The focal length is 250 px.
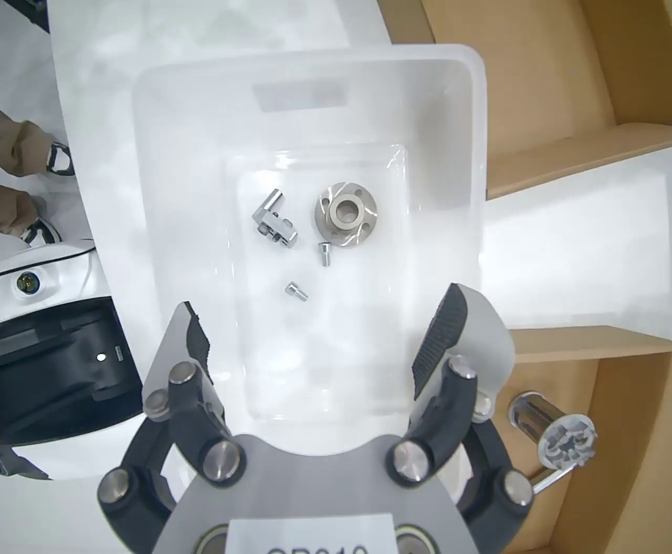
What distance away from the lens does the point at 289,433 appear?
0.885ft

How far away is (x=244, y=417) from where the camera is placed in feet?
0.876

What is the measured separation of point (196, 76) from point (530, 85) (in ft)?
0.975

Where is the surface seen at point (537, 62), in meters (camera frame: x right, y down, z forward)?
(0.207, -0.209, 0.222)

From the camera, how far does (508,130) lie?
23.2cm

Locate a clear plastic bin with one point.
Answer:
(473, 158)

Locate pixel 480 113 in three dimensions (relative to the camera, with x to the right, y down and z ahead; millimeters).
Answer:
(85, -90, 133)

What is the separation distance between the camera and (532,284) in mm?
250

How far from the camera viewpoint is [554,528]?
0.285 metres

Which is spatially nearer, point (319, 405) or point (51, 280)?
point (319, 405)

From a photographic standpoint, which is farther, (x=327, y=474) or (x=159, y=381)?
(x=159, y=381)

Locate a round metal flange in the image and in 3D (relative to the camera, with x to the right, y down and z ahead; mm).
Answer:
[346,212], at (17, -56, 228)

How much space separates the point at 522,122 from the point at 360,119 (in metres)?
0.173

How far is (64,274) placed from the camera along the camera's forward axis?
0.496m

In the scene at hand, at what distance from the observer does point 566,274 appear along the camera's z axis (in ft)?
0.814

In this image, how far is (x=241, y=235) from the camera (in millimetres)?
245

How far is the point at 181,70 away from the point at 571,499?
1.828ft

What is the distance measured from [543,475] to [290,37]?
0.533 meters

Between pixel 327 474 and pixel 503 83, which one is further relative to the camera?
pixel 503 83

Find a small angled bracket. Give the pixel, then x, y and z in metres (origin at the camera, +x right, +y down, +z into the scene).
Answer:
(273, 220), at (-0.050, -0.048, 0.230)
